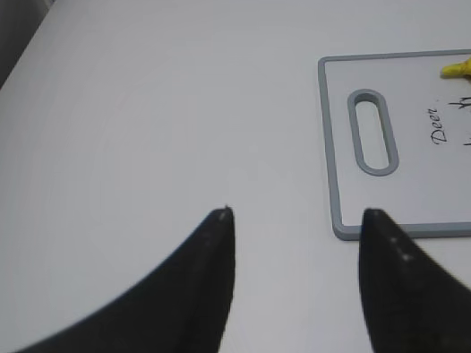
Prompt: How far the fingers are from the board at (334, 146) (centimetres)? Answer in a sentence.
Response: From the fingertips, the distance to the board at (334, 146) comes to 32.1 centimeters.

